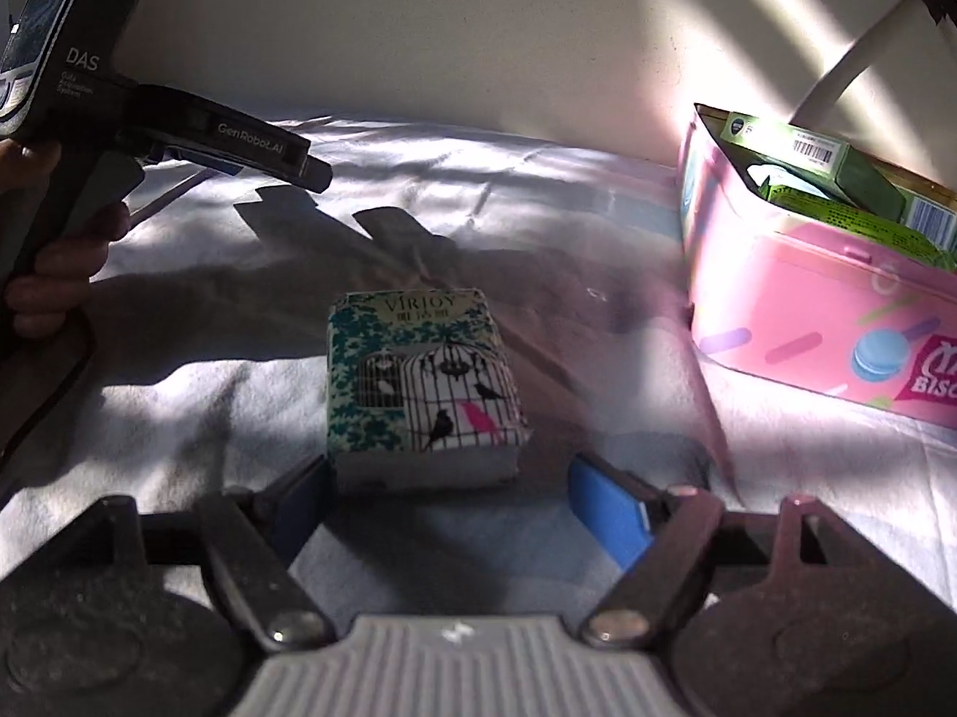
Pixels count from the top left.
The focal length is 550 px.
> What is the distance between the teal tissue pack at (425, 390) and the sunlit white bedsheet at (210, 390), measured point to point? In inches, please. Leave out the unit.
3.6
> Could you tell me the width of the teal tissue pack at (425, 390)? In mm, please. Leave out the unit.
50
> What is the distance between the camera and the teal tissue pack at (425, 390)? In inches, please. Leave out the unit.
5.6
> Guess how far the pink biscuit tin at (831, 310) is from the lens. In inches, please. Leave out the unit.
6.8
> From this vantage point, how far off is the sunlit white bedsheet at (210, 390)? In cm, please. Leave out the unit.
18.3
